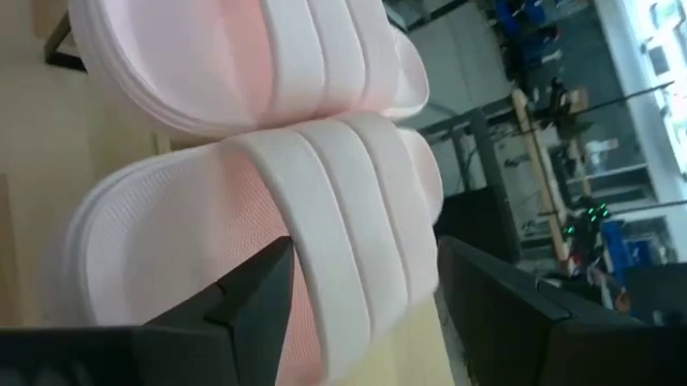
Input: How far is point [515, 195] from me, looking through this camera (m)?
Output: 2.73
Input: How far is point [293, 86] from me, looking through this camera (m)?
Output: 0.13
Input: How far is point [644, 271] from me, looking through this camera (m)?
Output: 2.08
